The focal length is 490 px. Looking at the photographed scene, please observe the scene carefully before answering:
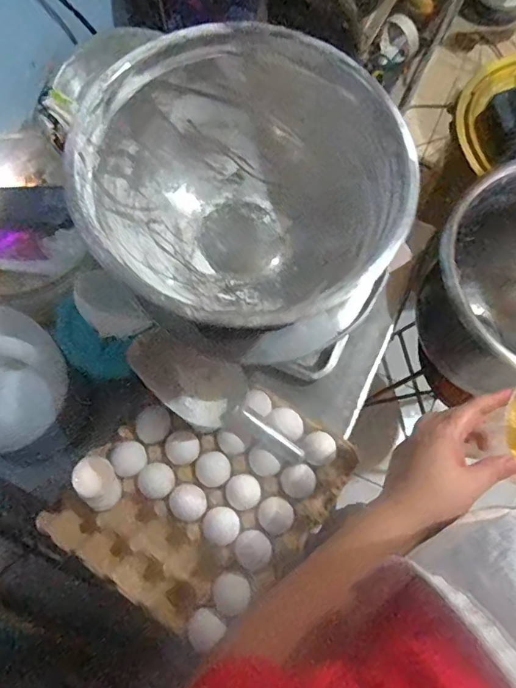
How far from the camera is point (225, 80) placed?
1.694 ft

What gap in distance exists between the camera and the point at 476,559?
0.854ft

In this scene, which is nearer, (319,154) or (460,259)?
(319,154)

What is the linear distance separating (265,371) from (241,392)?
0.044 meters

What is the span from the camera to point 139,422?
62.3 centimetres

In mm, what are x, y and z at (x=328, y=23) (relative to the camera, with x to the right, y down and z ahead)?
(103, -471, 714)

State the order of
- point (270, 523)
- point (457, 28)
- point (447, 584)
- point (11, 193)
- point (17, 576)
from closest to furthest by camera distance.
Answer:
point (447, 584) → point (270, 523) → point (11, 193) → point (17, 576) → point (457, 28)

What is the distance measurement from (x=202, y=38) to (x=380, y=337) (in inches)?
17.82

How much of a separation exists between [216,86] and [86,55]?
1.077ft

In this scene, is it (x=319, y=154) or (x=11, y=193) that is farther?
(x=11, y=193)

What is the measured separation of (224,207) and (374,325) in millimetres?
291

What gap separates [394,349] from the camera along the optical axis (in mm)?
1481

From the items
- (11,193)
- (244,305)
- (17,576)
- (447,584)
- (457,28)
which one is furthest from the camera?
(457,28)

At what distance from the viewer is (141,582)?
578 millimetres

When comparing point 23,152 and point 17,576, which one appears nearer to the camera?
point 23,152

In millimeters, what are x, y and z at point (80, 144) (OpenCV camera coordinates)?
(-154, -174, 423)

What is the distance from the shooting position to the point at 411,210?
437 mm

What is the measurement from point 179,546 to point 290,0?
0.770 m

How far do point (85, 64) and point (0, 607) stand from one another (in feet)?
3.072

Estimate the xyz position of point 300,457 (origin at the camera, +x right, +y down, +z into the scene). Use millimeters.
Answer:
(51, 137, 586)

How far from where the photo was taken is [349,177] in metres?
0.533

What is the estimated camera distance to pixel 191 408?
0.585 m

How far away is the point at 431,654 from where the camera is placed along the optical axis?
201mm
